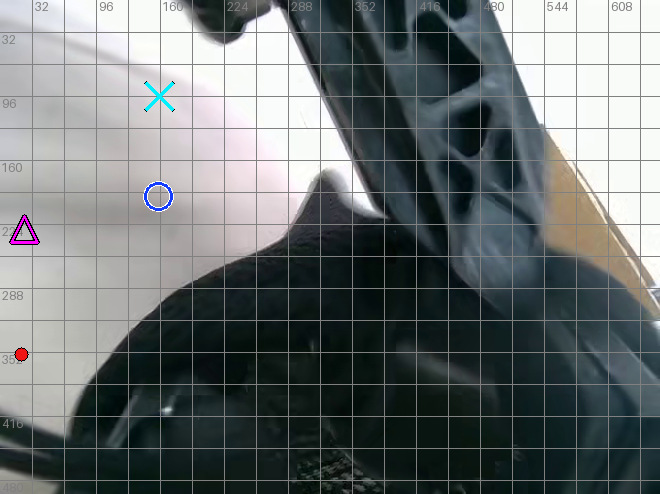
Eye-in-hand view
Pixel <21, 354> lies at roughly 13 cm from the camera.
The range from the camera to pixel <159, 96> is 22 cm.
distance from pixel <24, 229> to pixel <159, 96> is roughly 11 cm
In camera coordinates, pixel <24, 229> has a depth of 15 cm.
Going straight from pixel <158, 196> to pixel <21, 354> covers 9 cm.
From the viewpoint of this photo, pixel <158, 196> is 19 cm away.
